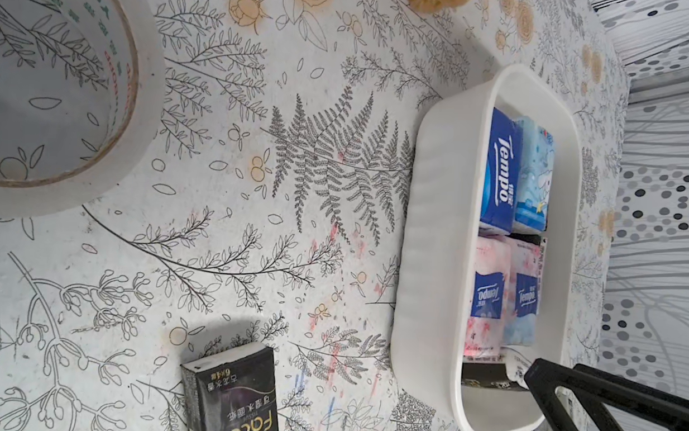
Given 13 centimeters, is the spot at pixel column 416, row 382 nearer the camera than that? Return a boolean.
False
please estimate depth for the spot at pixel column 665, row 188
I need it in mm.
698 millimeters
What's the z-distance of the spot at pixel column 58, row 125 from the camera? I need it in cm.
14.7 centimeters
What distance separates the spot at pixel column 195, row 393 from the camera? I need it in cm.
16.6 centimeters
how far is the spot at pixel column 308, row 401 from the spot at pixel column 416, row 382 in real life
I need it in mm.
77 millimeters
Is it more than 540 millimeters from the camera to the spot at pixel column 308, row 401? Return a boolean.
False
